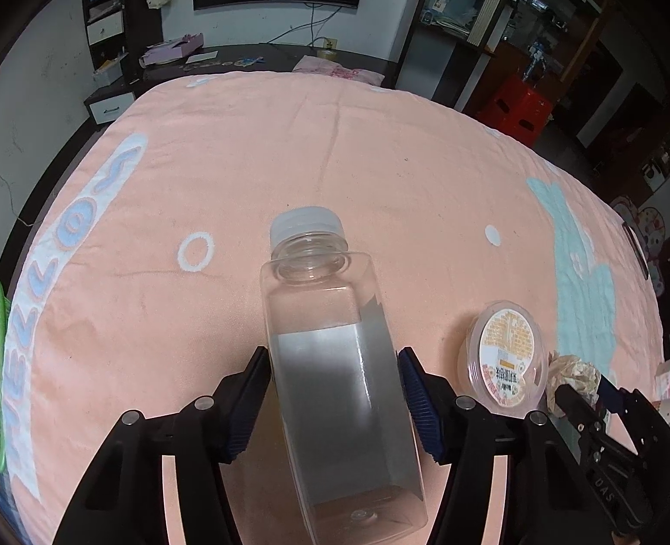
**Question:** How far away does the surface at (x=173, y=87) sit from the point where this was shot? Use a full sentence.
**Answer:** The distance between the lens and the surface at (x=173, y=87) is 25.0 cm.

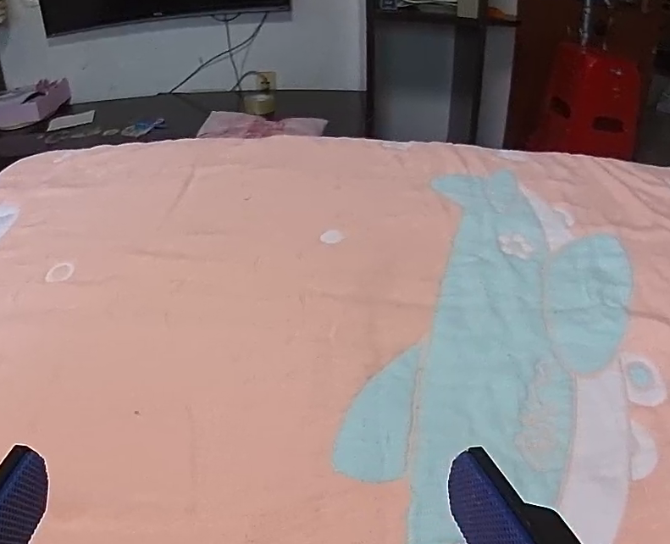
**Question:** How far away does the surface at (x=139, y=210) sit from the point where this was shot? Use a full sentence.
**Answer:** The distance between the lens and the surface at (x=139, y=210) is 48.9 cm.

